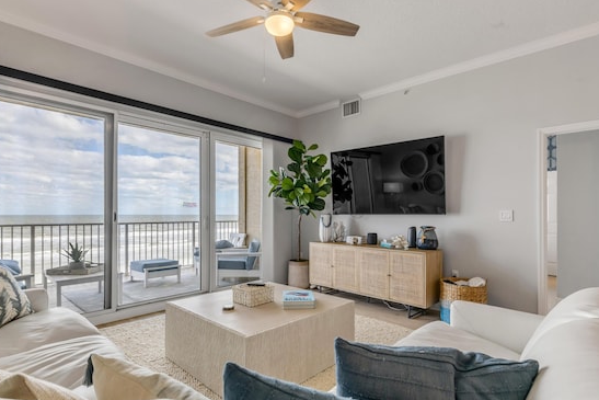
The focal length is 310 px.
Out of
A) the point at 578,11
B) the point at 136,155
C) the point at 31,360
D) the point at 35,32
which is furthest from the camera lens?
the point at 136,155

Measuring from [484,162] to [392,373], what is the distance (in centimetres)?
316

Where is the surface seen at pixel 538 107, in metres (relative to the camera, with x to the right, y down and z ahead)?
(2.29, -0.88, 2.89)

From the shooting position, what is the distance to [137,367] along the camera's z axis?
0.76 m

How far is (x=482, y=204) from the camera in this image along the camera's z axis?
10.5 feet

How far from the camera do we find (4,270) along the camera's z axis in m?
2.00

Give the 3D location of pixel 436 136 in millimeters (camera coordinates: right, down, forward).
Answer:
(1582, -725, 3529)

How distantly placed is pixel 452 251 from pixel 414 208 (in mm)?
633

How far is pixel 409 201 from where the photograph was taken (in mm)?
3616

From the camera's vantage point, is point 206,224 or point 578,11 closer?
point 578,11

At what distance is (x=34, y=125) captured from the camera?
3.02 metres

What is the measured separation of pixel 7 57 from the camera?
9.05ft

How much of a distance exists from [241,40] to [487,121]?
2606mm

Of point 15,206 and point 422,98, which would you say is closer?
point 15,206

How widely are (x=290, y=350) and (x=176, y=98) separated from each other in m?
3.09

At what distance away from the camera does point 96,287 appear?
10.7 ft

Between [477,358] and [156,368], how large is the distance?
2171 millimetres

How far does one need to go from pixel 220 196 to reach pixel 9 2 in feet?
8.17

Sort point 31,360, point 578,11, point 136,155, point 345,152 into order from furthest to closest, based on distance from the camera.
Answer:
point 345,152 → point 136,155 → point 578,11 → point 31,360

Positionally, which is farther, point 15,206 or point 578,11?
point 15,206

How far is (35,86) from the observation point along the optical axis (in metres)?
2.89

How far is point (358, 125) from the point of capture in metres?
4.30

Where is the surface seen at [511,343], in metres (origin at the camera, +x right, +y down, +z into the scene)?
(1.10, 0.74, 1.52)
